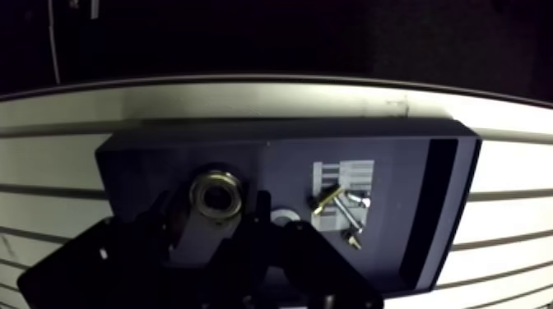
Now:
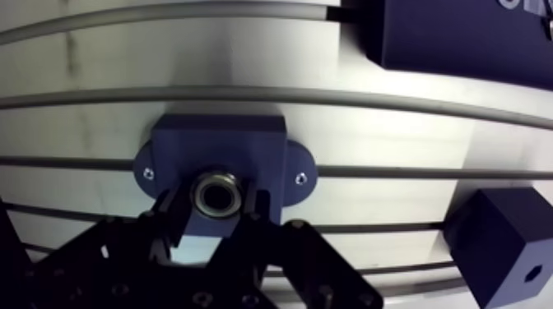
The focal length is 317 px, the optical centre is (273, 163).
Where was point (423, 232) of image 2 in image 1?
out of view
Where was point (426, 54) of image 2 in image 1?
hidden
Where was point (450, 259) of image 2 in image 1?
out of view
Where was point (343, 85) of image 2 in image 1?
hidden
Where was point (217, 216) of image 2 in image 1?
moved
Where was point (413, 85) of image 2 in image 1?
hidden
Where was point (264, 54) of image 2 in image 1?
hidden
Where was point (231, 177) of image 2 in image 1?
moved
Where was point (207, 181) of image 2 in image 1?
moved
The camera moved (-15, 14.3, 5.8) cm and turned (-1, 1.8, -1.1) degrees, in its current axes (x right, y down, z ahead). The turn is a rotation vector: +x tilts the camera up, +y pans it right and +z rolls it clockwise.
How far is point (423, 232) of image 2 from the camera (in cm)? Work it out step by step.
In image 1: out of view, so can't triangulate
Depth by eye ≈ 23.7 cm
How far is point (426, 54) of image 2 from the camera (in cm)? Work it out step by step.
In image 1: hidden, so can't triangulate
Depth by eye ≈ 16.2 cm
